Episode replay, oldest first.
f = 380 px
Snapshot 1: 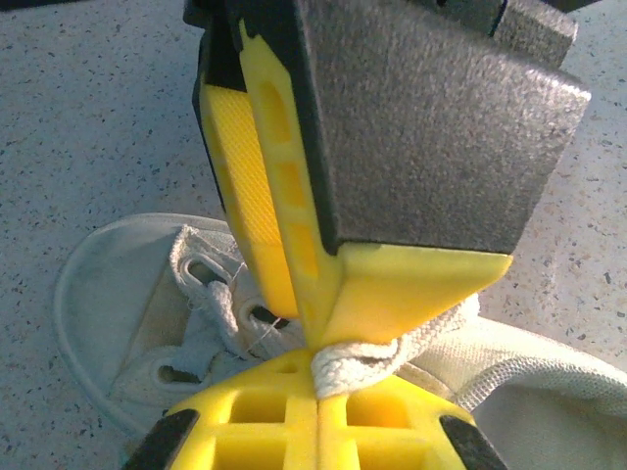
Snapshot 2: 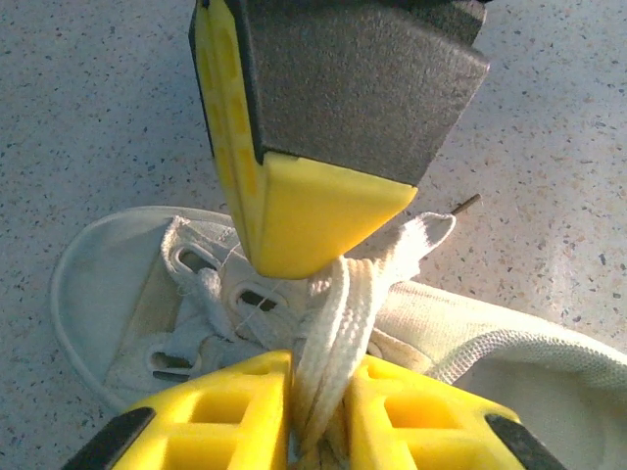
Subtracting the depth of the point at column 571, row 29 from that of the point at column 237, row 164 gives -14.8 centimetres.
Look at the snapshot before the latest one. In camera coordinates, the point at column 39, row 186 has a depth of 21.8 centimetres.
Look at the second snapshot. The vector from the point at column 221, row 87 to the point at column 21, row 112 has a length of 23.5 centimetres.
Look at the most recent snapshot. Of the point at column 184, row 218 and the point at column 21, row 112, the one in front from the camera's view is the point at column 184, row 218.
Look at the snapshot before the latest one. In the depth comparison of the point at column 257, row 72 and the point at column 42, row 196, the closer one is the point at column 257, row 72.
